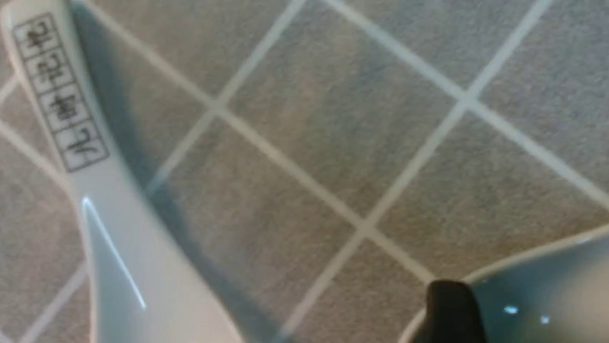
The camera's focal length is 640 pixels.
Q1. Under 8.4 cm from the camera, point x=199, y=112? True or false?
A1. False.

Q2. I'd like to know the distance between point x=142, y=337 and point x=547, y=320. In centimetres, please.
A2. Approximately 9.1 cm.

Q3. Depth to point x=112, y=329, please. In centimetres, please.
A3. Approximately 15.4 cm.

Q4. 8 cm: is point x=37, y=132 farther than that from the camera? True or false?
A4. True.

Q5. Taking depth into account, what's the distance between point x=112, y=329 and point x=131, y=285? In centimetres, please.
A5. Approximately 1.1 cm.

Q6. Depth estimate for point x=131, y=285, please. In centimetres, please.
A6. Approximately 15.5 cm.

Q7. So is point x=547, y=320 further from the camera than 7.8 cm, would you say? True or false?
A7. True.

Q8. Give me the range from the camera to point x=142, y=337. In centimetres, please.
A8. Approximately 15.3 cm.

